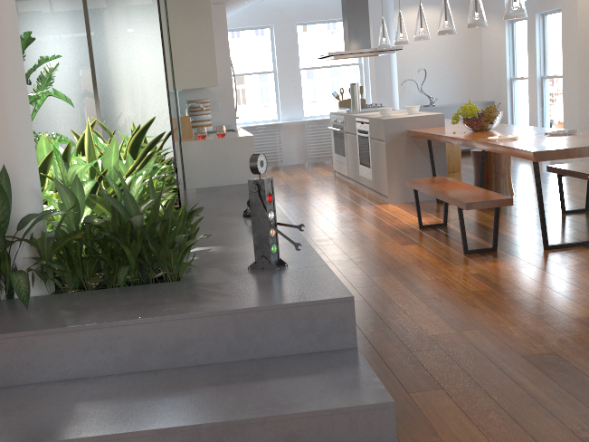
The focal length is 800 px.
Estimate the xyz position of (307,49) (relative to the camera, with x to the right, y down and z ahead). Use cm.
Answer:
(19, -267, 1259)

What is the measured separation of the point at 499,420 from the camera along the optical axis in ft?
9.51

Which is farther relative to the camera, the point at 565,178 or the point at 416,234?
the point at 565,178

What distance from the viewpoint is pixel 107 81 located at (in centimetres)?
784

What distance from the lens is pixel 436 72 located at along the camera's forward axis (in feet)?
40.1

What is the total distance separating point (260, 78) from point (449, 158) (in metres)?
3.82

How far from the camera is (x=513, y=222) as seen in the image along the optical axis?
21.5 feet

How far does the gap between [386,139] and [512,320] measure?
13.2ft

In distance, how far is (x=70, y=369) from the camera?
318 centimetres

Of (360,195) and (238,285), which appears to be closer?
(238,285)

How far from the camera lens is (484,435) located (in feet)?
9.16

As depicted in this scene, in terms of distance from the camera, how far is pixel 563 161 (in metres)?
10.0

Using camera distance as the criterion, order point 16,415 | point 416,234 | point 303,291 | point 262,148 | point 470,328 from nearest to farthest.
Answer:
point 16,415 < point 303,291 < point 470,328 < point 416,234 < point 262,148

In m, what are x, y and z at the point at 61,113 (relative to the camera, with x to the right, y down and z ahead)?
(-2.31, -1.06, 7.83)

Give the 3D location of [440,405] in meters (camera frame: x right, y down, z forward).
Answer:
(0.55, 0.70, 3.06)

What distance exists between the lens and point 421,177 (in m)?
7.97

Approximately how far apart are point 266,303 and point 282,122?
9292 millimetres

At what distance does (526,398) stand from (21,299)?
2.12 metres

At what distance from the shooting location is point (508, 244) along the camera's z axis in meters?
5.76

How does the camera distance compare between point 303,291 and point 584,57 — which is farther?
point 584,57

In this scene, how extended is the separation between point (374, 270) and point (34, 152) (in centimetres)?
241

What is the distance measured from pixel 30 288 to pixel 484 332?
2.12m

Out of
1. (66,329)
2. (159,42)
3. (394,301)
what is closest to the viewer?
(66,329)
